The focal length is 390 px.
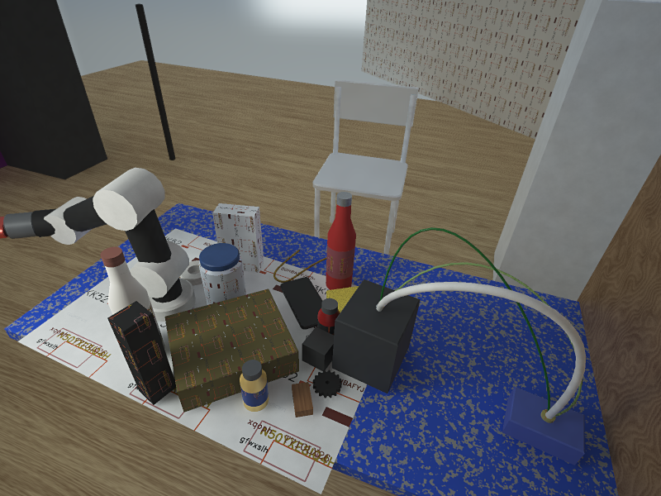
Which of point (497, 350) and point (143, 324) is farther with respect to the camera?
point (497, 350)

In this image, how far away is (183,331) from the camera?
27.62 inches

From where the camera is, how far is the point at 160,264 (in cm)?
73.3

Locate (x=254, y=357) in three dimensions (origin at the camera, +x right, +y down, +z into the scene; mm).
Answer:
(-129, 185, 661)

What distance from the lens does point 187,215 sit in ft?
3.653

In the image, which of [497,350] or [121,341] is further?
[497,350]

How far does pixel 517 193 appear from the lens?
1.988 meters

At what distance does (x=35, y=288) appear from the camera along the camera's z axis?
191.0 cm

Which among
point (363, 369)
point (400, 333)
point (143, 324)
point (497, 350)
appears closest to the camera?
point (143, 324)

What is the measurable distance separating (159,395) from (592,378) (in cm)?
76.8

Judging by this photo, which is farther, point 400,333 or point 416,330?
point 416,330

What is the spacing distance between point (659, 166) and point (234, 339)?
2.624ft

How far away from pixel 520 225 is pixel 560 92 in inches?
22.50

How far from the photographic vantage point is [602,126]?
4.854 ft

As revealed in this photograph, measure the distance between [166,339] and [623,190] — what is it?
175.1 cm

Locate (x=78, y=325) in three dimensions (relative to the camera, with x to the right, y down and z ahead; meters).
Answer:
(-0.499, 0.153, 0.778)

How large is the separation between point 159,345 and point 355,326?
12.04 inches

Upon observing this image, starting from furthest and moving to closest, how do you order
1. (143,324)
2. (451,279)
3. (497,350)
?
(451,279)
(497,350)
(143,324)

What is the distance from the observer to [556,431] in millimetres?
596

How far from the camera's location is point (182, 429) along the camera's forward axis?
137.8cm

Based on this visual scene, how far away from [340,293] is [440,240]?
165.8cm

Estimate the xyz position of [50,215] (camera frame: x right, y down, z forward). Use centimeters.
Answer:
(-60.8, -7.1, 85.2)

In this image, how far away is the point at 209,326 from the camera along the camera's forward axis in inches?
28.07
